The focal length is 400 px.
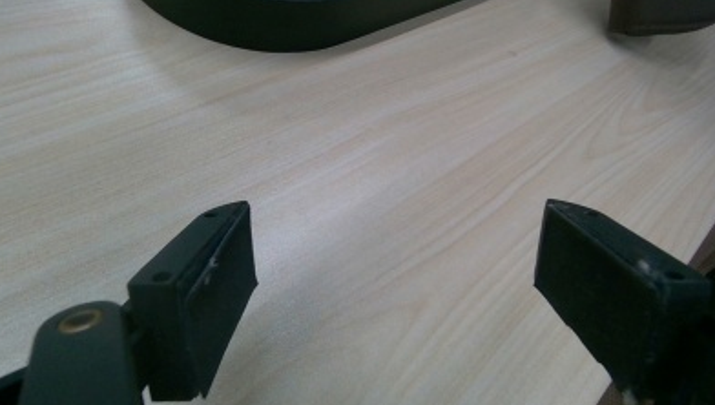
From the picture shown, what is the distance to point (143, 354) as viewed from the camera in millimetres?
65

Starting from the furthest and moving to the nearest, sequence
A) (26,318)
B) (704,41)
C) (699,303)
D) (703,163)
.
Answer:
(704,41) → (703,163) → (26,318) → (699,303)

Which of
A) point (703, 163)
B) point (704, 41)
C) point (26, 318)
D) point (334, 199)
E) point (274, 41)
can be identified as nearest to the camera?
point (26, 318)

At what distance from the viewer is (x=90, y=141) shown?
15.0 centimetres

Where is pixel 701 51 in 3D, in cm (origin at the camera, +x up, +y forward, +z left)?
(12.5, 32.6, -28.6)

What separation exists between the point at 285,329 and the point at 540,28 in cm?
26.7

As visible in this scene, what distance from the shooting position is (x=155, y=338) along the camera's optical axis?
6.6 cm

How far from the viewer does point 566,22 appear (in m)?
0.290

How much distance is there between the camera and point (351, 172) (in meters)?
0.175

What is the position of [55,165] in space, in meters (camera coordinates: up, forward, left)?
(0.014, 0.142, 0.109)

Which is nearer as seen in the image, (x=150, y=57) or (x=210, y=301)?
(x=210, y=301)

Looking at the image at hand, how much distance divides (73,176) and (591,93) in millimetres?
283

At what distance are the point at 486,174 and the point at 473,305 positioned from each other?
6.8cm

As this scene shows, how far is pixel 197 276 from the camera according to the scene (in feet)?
0.229

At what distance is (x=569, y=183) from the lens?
20.7cm

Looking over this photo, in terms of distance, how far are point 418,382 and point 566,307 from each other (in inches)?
2.73

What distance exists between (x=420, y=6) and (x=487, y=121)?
0.084 metres

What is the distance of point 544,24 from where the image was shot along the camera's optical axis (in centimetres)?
28.0

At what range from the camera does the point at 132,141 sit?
0.506 ft

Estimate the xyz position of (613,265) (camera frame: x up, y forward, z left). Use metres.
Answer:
(-0.012, 0.073, -0.048)

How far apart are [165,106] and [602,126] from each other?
0.242 metres

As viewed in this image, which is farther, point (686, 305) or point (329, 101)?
point (329, 101)
